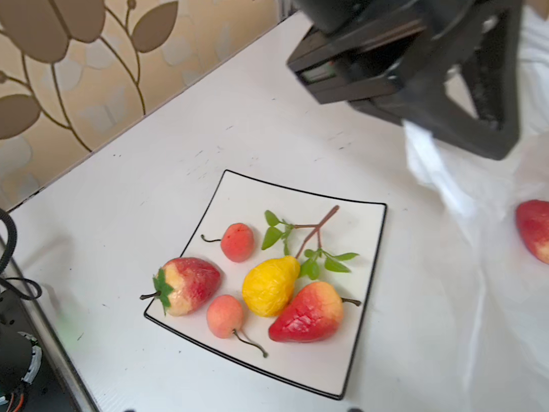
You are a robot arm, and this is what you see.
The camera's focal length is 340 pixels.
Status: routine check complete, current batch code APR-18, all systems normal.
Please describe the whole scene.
A white plate with a black rim sits on a white surface and holds several small fruits that look artificial, in red, orange and yellow, with some green leaves. A black gripper reaches in from the top, and a white plastic bag with a red item by it is on the right. Behind the table is a beige wall with a brown floral pattern.
What is the true 3D distance from the square plate at (312, 369) to point (500, 136) in m?
0.24 meters
What depth does the camera see point (500, 136) at in m?
0.17 meters
At what distance from the camera does the point at (269, 284) appear in m?
0.32 meters
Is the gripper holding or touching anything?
The gripper doesn't appear to be holding anything.
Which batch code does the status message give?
The batch code is APR-18.
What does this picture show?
It shows a black gripper over a white table near a plate of small, colorful fruits that look like toys.
